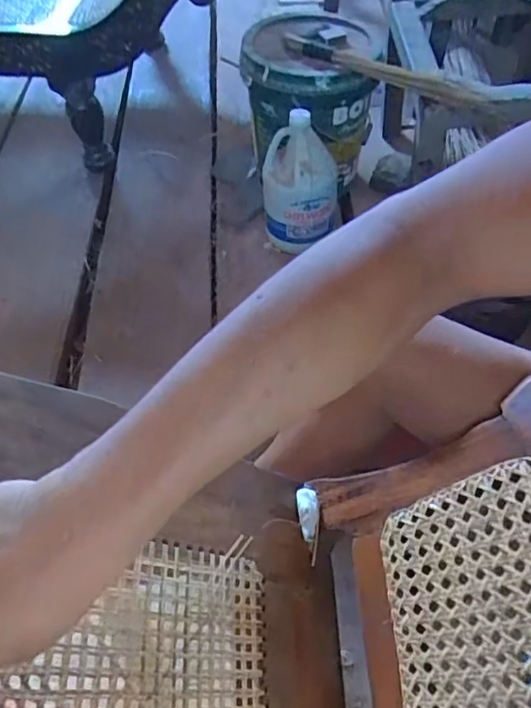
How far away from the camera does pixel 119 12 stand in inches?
43.95

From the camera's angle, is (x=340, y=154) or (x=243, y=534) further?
(x=340, y=154)

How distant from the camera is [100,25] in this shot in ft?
3.68

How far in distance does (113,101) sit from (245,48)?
2.298ft

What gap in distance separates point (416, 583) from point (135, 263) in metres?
0.96

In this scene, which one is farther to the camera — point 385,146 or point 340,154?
point 385,146

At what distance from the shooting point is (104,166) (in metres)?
1.42

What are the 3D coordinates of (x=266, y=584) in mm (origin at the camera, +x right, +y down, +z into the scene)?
(2, 214, 530)

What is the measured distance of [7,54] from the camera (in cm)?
123.2

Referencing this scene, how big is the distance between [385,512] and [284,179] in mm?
754

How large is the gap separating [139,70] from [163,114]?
0.19 metres

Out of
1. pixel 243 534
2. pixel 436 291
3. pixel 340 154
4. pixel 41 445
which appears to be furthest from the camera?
pixel 340 154

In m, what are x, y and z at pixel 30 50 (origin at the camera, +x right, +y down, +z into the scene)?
(-0.497, -0.643, 1.200)

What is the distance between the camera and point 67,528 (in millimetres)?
262

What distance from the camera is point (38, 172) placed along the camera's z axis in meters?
1.40

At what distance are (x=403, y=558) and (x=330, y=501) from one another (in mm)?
106

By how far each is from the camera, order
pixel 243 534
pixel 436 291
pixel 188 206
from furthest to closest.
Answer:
pixel 188 206 → pixel 243 534 → pixel 436 291

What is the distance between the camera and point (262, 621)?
1.669 ft

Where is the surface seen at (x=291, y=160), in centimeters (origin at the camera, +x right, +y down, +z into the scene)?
(5.0, -36.6, 106.2)

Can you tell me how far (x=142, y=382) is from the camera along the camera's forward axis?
1.09m

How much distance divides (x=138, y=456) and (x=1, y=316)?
1058mm

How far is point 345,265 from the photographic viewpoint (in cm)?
28.7

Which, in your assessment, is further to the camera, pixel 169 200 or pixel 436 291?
pixel 169 200
